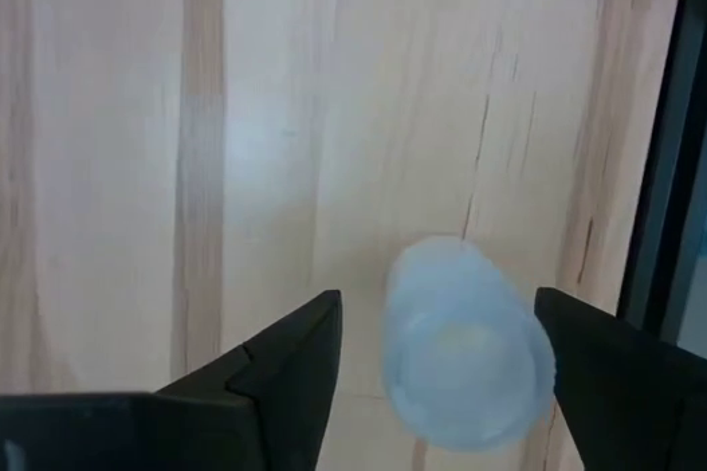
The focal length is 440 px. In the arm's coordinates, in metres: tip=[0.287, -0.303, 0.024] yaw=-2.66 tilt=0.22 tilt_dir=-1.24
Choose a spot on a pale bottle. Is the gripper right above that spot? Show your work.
Pale bottle: at (463, 344)
Going straight down, the gripper lands at: (438, 309)
Gap right in the picture ≈ 0.001 m
Gap up in the picture ≈ 0.003 m
Picture right, in the arm's axes = (cos(yaw), sin(yaw)) = (cos(-2.66), sin(-2.66)) = (-0.886, -0.463)
Picture up, in the arm's axes = (-sin(yaw), cos(yaw)) = (0.463, -0.886)
Move = gap right · picture right + gap up · picture up = 0.001 · (-0.886, -0.463) + 0.003 · (0.463, -0.886) = (0.001, -0.003) m
Target = tip + move = (0.287, -0.303) + (0.001, -0.003) = (0.288, -0.306) m
Length of the move = √(0.001² + (-0.003)²) = 0.003 m
Lined up (within 0.02 m)? 0.003 < 0.02, so yes
